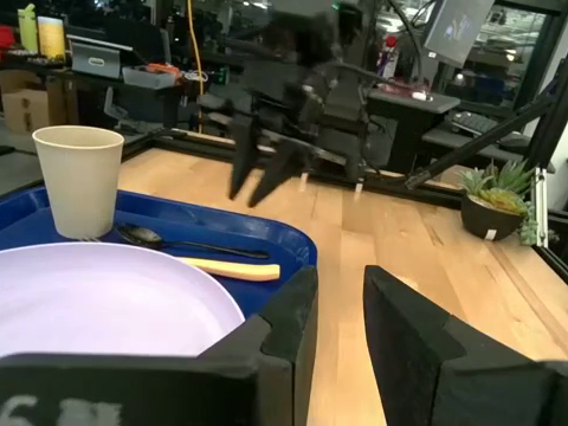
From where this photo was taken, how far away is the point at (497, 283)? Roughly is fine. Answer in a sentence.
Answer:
The point at (497, 283) is at a depth of 527 millimetres.
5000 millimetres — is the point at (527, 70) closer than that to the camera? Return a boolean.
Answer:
true
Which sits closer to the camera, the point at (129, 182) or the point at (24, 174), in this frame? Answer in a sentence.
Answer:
Depth-wise, of the point at (129, 182) and the point at (24, 174), the nearer is the point at (129, 182).
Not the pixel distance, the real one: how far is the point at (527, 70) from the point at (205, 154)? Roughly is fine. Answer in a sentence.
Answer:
A string stretched from the point at (527, 70) to the point at (205, 154) would measure 4100 millimetres.
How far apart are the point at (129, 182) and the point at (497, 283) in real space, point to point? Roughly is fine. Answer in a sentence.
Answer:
The point at (129, 182) and the point at (497, 283) are 580 millimetres apart.
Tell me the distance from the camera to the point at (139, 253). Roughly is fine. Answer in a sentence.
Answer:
The estimated depth of the point at (139, 253) from the camera is 364 millimetres.
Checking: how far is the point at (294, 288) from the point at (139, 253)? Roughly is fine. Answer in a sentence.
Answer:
The estimated distance from the point at (139, 253) to the point at (294, 288) is 307 millimetres.
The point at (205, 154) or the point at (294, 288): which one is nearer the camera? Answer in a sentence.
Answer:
Of the point at (205, 154) and the point at (294, 288), the lower depth value goes to the point at (294, 288).
